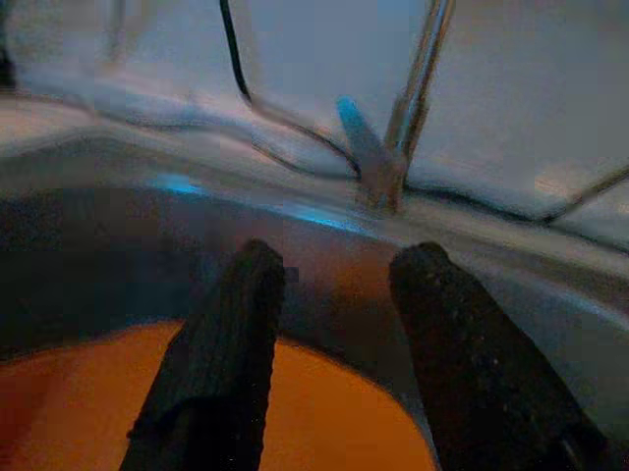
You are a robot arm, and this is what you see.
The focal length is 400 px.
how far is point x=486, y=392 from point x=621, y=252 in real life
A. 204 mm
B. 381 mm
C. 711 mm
B.
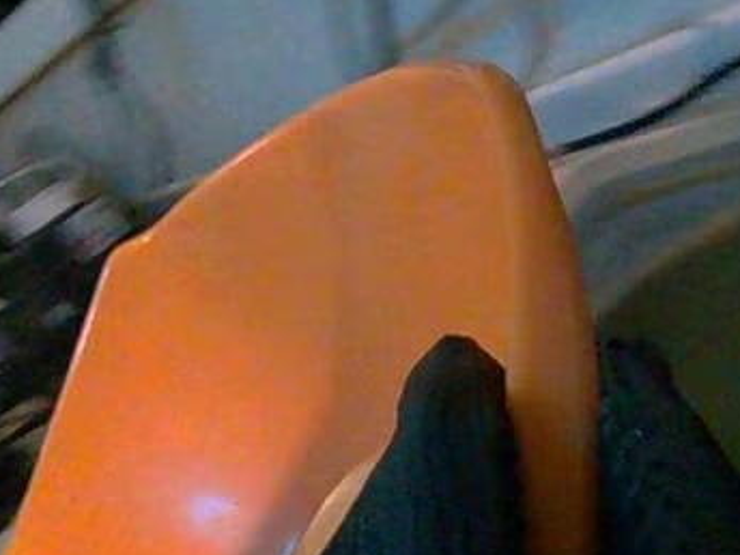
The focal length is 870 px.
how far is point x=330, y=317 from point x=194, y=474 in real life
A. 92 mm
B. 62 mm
B.
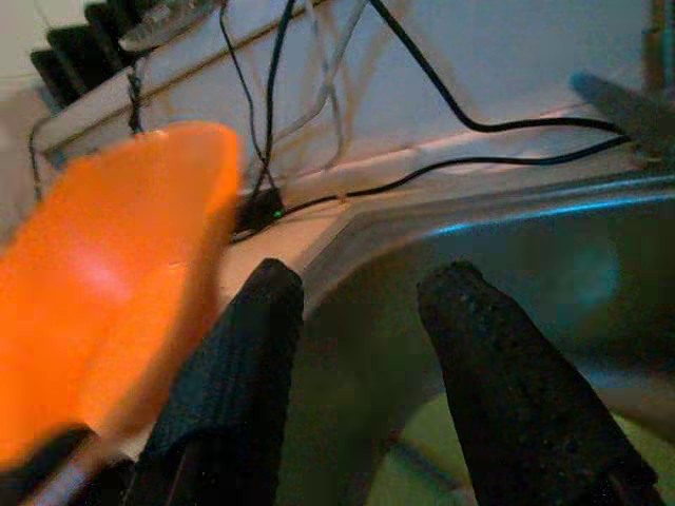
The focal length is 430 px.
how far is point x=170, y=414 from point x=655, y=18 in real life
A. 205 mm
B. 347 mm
B.
